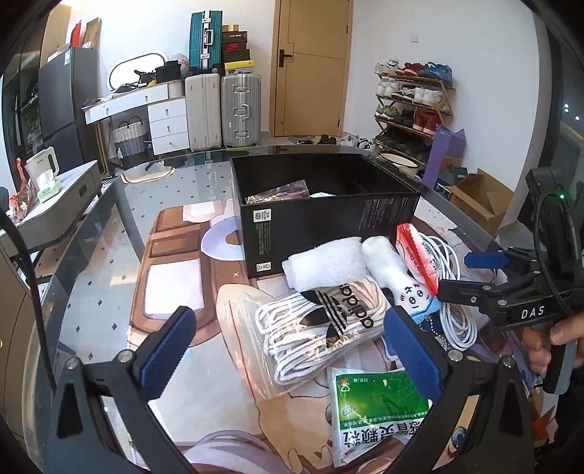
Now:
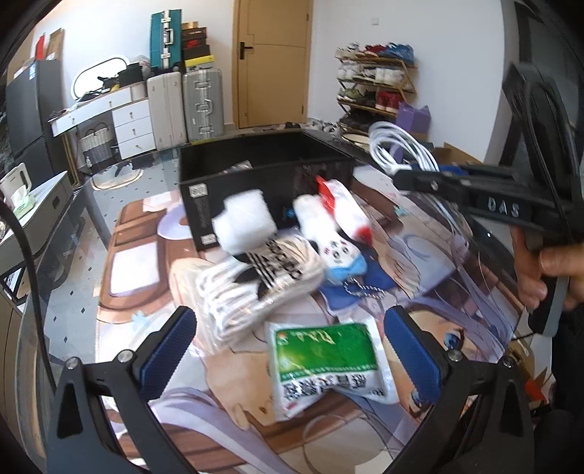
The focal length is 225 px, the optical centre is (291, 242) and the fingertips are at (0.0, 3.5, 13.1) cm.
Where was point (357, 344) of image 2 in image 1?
[413, 391]
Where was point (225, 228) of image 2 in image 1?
[305, 268]
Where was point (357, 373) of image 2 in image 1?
[414, 421]
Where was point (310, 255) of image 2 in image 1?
[380, 300]
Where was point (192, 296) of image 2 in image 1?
[250, 332]
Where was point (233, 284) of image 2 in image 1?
[300, 325]
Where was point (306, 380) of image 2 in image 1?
[368, 428]
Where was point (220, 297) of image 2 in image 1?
[284, 338]
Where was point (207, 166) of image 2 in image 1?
[261, 183]
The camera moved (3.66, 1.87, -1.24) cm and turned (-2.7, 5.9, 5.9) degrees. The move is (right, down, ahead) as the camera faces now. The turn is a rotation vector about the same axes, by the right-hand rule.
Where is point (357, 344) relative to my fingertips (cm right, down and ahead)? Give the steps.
In image 1: (413, 391)
Lens distortion: too large to triangulate
Estimated depth ~ 13.4 cm
Right of the camera ~ 4.4 cm
Down from the camera ~ 6.8 cm
From the fingertips = (right, down, depth) - fingertips = (4.4, 6.8, 13.4) - (0.0, 3.5, 13.1) = (4.4, 3.3, 0.3) cm
Between the fingers? no
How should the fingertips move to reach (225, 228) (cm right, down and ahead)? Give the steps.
In image 1: (305, 268)
Lens distortion: small
Without the rotation = (305, 268) rotated by (2.7, -5.9, -5.9) degrees = (284, 257)
Shift in x = 284 - 225 = 59 px
Pixels from centre = 284 - 291 = -7 px
Depth = (focal length * move right - pixels from centre * move ahead) / shift = (225 * 3.66 - (-7) * (-1.24)) / 59 = (823.5 - 8.68) / 59 = 814.82 / 59 = 13.8 cm
Right of the camera ~ -4.2 cm
Down from the camera ~ -0.9 cm
From the fingertips = (right, down, depth) - fingertips = (-4.2, -0.9, 13.8) - (0.0, 3.5, 13.1) = (-4.2, -4.4, 0.7) cm
Between the fingers? no
